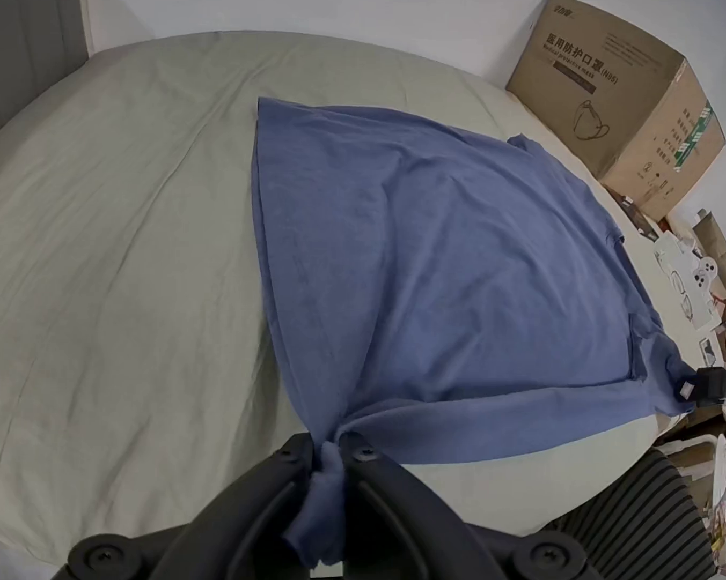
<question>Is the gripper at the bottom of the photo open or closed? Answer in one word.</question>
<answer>Closed</answer>
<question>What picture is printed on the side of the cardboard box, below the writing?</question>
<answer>A face mask</answer>
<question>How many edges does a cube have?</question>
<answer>Twelve edges</answer>
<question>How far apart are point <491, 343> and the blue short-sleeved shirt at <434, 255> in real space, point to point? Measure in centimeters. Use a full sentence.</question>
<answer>The distance from point <491, 343> to the blue short-sleeved shirt at <434, 255> is 8.8 cm.</answer>
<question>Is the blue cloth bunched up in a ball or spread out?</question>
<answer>The blue cloth is mostly spread out, with some creases and a folded-over edge.</answer>
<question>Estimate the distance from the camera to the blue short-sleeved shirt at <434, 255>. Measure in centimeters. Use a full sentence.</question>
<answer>The distance between the lens and the blue short-sleeved shirt at <434, 255> is 26.0 cm.</answer>
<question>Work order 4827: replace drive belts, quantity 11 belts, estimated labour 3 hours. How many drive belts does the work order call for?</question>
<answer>11 belts</answer>
